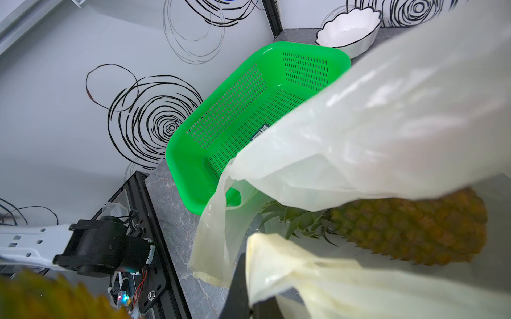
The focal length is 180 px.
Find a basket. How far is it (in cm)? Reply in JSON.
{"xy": [290, 70], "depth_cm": 44.3}
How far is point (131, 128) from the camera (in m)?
0.56
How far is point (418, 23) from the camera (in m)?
0.41
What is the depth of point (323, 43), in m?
0.47
